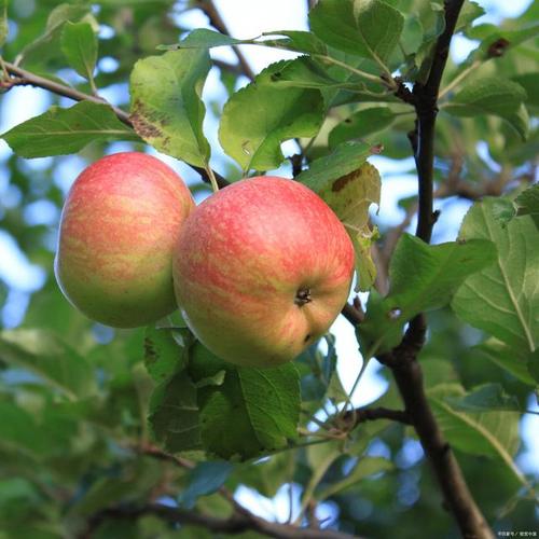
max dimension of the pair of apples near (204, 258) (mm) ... 116
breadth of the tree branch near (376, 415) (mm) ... 6
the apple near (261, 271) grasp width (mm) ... 73
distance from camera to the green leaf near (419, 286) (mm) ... 571
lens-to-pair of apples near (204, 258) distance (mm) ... 534
